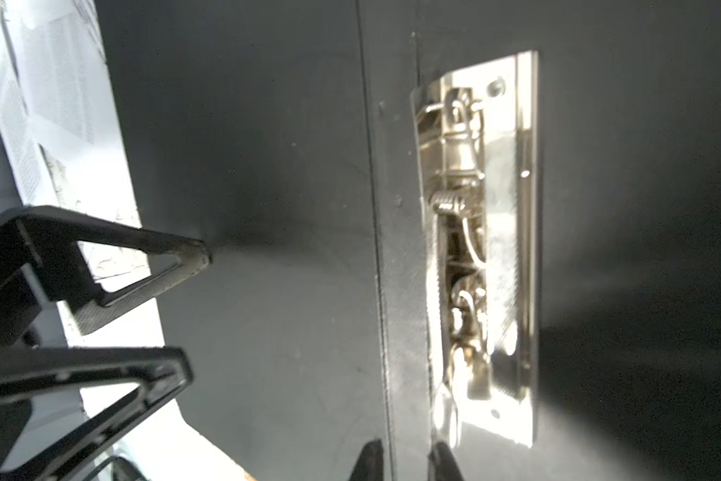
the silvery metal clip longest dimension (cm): 10.0
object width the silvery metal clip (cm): 3.3
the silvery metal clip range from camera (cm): 9.5
